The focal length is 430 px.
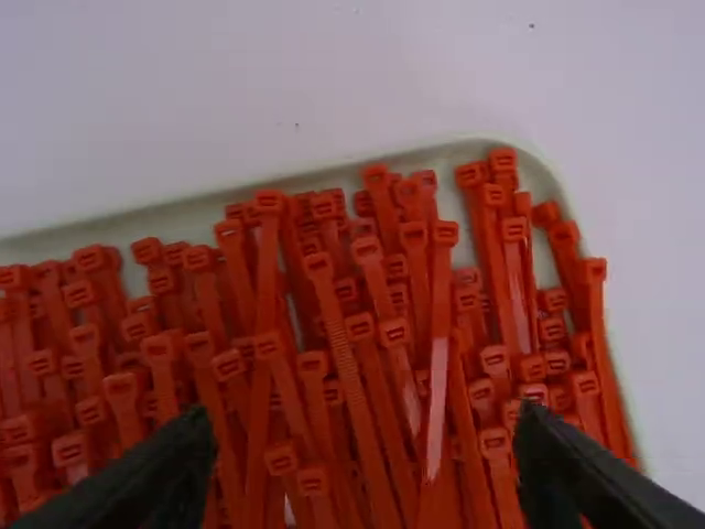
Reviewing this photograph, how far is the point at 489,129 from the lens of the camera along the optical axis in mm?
172

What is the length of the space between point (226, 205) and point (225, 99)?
0.048 meters

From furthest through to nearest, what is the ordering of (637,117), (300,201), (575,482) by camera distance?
(637,117) > (300,201) > (575,482)

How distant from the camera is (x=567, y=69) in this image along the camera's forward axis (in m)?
0.178

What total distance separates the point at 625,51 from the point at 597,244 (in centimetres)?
8.6

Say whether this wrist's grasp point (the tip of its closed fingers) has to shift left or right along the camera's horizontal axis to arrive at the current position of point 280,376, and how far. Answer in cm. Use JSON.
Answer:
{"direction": "left", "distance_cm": 2.6}

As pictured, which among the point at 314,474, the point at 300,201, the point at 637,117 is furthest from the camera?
the point at 637,117

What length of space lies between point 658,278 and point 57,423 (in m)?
0.220

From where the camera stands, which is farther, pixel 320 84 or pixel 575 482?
pixel 320 84

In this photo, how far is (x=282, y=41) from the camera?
17.3 centimetres

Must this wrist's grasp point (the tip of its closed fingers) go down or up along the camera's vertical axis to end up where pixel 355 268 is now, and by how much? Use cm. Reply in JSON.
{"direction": "up", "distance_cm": 3.5}

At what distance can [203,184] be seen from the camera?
161 mm

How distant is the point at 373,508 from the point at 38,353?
0.387 ft

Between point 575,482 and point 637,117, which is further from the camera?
point 637,117

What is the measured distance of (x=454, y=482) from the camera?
0.136 meters

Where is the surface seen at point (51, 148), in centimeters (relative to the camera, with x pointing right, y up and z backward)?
(-11.8, 4.6, -16.1)

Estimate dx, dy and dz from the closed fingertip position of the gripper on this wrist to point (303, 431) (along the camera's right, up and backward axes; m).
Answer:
(-0.018, -0.016, -0.037)

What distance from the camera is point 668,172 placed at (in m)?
0.173

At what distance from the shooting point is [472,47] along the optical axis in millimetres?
177

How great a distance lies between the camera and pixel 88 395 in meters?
0.137

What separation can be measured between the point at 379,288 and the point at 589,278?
7.1 centimetres

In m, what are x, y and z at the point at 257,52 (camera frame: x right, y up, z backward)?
(-0.042, 0.087, -0.172)

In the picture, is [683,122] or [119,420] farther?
[683,122]

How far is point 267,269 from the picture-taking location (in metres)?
0.140

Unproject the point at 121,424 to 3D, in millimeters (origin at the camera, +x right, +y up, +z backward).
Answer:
(-72, -47, -128)

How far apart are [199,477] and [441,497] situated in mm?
91

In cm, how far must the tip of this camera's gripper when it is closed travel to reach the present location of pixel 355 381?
4.1
